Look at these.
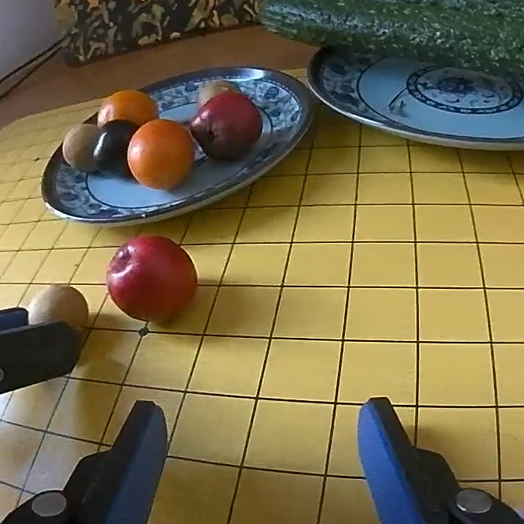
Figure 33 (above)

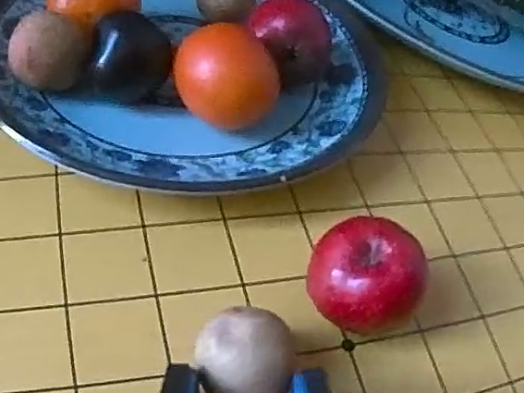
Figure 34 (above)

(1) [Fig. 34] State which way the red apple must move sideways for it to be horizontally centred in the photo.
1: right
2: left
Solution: 2
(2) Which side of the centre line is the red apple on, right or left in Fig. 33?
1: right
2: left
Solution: 2
